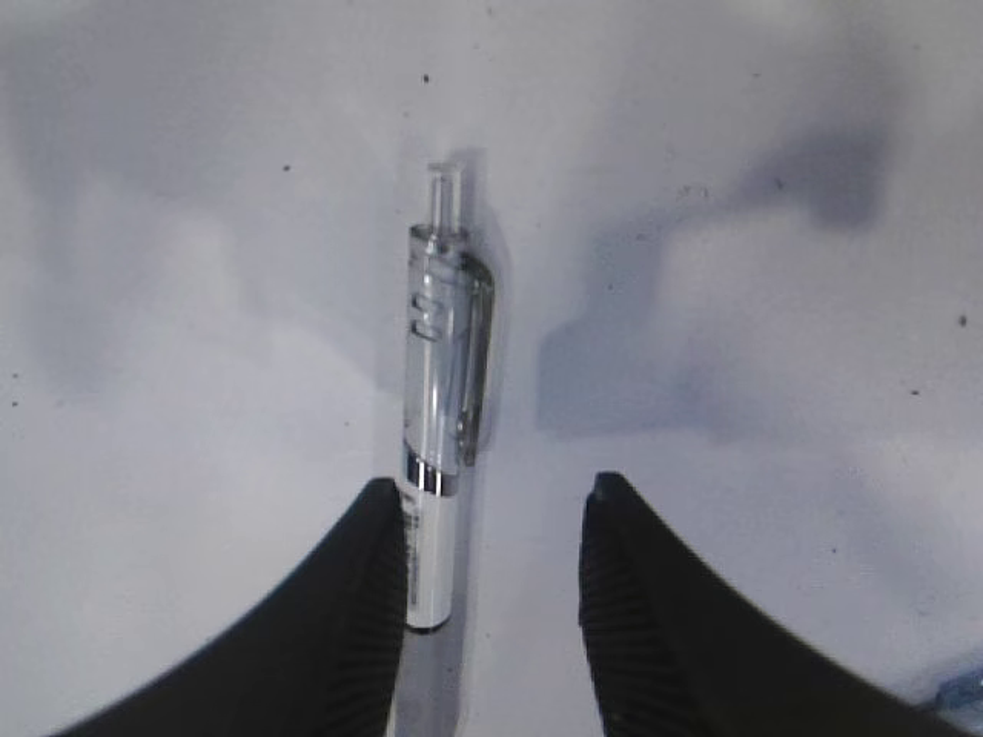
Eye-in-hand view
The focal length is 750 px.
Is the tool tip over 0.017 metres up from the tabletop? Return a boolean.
true
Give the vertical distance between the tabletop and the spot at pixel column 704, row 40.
about 0.000 metres
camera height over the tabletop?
about 0.138 metres
